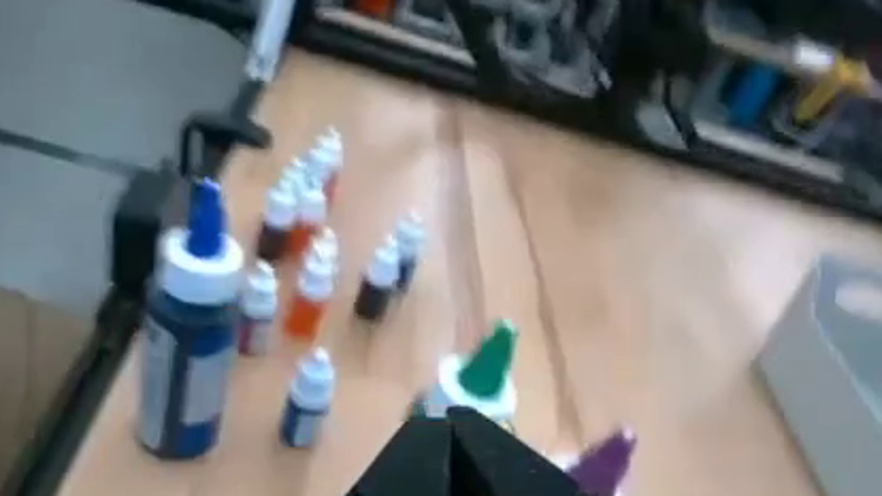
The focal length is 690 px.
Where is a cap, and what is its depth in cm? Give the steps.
Position in the image: (482, 377)
Edge pixels: (470, 392), (516, 331)
Size in the image = √((516 − 470)² + (392 − 331)²) = 76 px
Physical size ≈ 2.5 cm
Distance = focal length × physical size ÷ size in the image = 690 × 2.5 ÷ 76 = 22.7 cm
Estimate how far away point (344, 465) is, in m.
0.31
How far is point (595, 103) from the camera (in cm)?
72.7
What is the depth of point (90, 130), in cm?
198.2
